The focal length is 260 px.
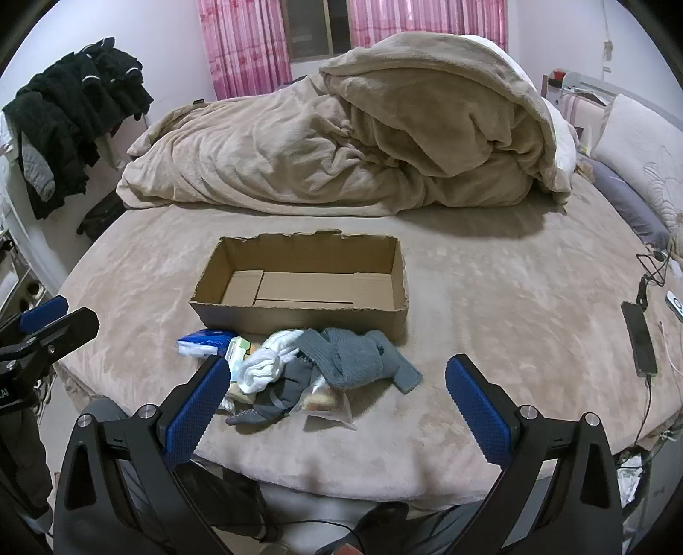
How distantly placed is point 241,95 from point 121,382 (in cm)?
303.1

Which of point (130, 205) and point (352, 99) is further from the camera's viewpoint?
point (130, 205)

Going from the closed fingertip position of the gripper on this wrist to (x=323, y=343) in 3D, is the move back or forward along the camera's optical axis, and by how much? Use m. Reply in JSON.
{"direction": "forward", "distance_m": 0.122}

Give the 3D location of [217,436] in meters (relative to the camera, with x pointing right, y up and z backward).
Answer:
(-0.140, -0.184, -0.245)

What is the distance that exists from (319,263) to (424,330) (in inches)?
6.88

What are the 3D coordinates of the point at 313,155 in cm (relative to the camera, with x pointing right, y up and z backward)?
(-4.4, 22.7, -44.1)

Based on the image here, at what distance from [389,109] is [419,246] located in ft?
0.755

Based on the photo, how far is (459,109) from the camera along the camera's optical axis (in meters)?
0.281

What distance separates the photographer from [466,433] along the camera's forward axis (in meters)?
0.221

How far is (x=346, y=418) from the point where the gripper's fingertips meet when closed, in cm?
15.6

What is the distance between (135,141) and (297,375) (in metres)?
0.940

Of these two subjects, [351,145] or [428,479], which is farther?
[351,145]

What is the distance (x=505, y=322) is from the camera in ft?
1.004

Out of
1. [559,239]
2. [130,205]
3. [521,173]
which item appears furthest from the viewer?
[130,205]

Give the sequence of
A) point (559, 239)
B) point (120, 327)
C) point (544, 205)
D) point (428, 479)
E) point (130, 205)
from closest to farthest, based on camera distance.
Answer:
point (428, 479), point (120, 327), point (559, 239), point (544, 205), point (130, 205)

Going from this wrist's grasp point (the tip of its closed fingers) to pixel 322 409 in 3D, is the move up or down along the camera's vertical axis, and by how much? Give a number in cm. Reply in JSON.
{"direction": "down", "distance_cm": 8.6}

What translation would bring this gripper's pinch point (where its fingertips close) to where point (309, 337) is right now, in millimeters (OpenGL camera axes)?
(-30, -22, -137)

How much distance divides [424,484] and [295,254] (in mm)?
338

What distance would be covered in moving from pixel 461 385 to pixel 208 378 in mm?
102

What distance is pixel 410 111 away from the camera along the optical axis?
1.049 feet

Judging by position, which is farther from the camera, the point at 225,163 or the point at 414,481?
the point at 225,163

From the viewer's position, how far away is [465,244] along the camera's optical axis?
423 millimetres

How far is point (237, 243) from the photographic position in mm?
368

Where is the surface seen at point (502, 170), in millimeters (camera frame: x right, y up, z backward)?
(346, 229, -438)

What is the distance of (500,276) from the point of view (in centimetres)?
36.8

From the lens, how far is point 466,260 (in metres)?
0.397

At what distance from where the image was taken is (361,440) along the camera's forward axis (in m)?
0.237
